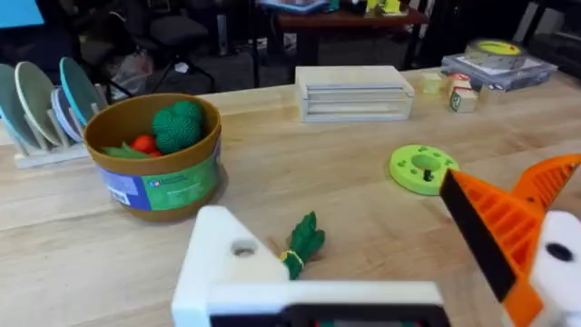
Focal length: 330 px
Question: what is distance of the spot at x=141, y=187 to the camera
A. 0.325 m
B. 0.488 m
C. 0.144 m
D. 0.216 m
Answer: A.

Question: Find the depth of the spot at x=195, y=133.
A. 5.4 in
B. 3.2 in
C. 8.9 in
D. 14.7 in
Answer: D.

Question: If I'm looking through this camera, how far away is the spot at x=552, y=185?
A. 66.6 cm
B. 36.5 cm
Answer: B.

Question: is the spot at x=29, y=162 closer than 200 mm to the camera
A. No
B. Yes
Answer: A.

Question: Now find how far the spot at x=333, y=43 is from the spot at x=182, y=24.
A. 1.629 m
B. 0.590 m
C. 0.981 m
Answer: A.

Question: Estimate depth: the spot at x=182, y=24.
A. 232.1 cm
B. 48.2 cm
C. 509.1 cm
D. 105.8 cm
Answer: A.

